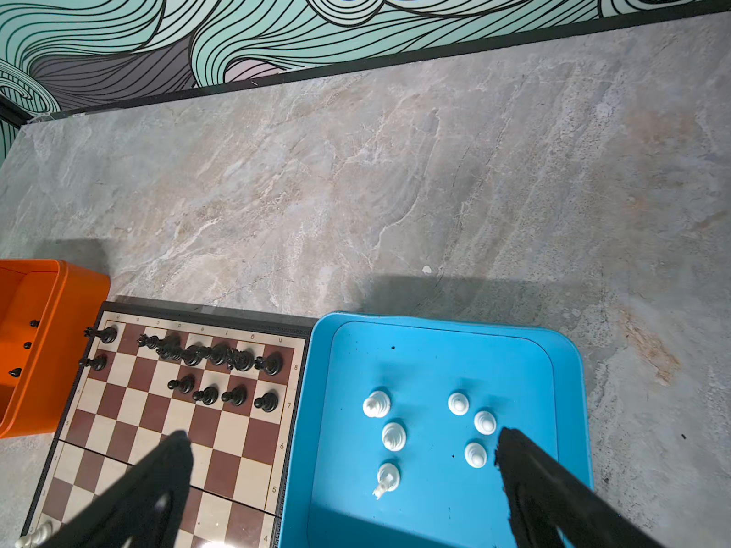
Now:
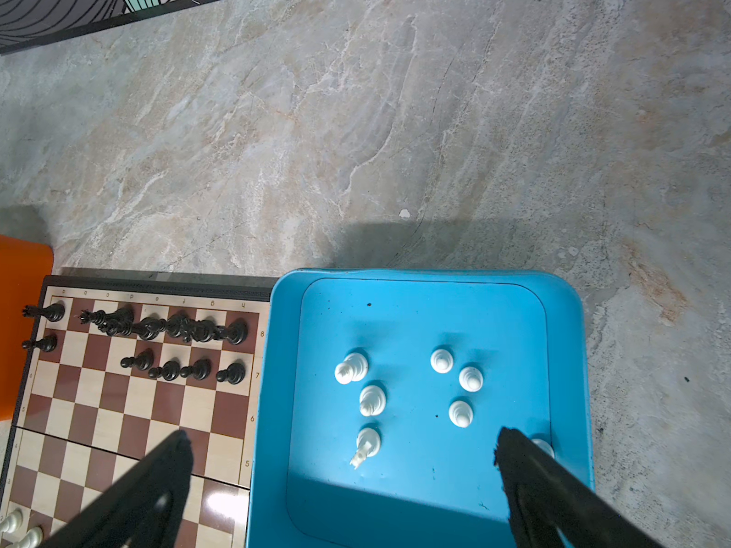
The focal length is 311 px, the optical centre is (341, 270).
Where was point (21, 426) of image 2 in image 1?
[63, 439]
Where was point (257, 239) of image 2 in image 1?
[294, 282]
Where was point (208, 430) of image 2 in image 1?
[239, 455]
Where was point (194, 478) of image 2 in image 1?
[222, 499]
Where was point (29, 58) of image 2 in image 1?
[110, 118]
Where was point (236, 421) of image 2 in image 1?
[267, 447]
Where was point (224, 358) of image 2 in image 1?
[260, 387]
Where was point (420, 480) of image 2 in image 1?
[437, 518]
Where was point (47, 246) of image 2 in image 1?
[106, 276]
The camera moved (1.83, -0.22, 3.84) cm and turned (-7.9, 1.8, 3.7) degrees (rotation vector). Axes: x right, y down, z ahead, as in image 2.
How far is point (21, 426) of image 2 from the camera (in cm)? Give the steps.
In image 1: (63, 439)
Lens distortion: small, but non-square pixels can throw off triangulation
Depth: about 31.0 cm
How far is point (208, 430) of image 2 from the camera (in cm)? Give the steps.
In image 1: (239, 455)
Lens distortion: small, but non-square pixels can throw off triangulation
Depth: about 25.4 cm
